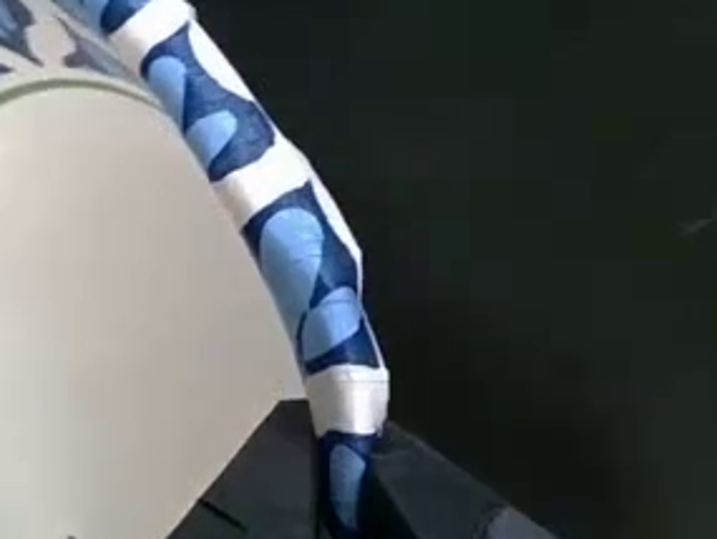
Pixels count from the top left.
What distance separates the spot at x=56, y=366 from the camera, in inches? About 6.4 inches from the camera.
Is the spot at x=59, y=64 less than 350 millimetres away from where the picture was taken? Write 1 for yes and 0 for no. 1
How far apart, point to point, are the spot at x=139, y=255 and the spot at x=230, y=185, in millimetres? About 70 millimetres.
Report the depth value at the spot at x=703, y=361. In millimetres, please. Somewhere near 192 millimetres.
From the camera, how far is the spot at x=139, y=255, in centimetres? It's 15.9 centimetres away.
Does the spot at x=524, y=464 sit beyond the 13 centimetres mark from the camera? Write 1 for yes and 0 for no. 1
